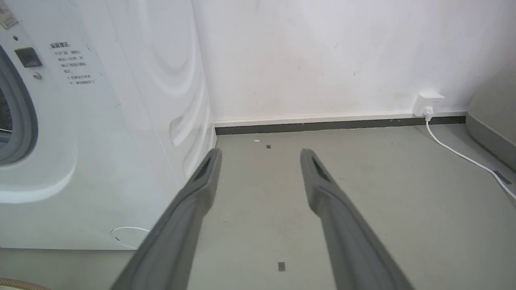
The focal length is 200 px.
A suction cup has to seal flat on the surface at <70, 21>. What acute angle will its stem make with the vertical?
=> Around 87°.
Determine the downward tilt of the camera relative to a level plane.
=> Around 40°.
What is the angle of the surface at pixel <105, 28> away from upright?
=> Around 1°.
